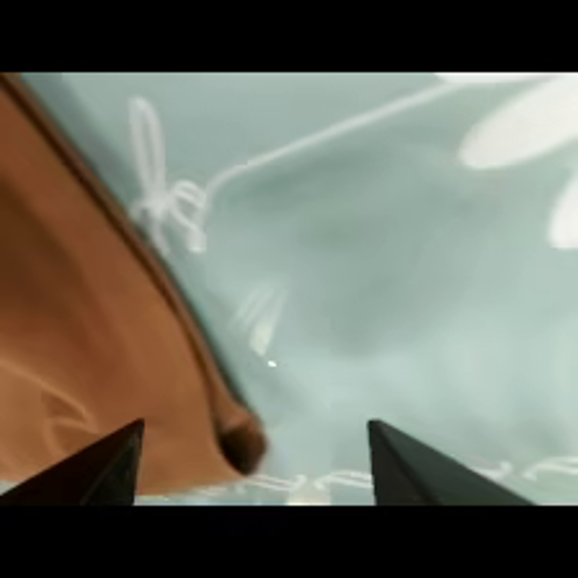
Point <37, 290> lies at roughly 229 mm from the camera.
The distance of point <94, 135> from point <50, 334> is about 91 mm.
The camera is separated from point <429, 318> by 178 mm.
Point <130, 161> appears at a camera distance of 183 mm.
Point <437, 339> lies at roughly 182 mm from the camera.
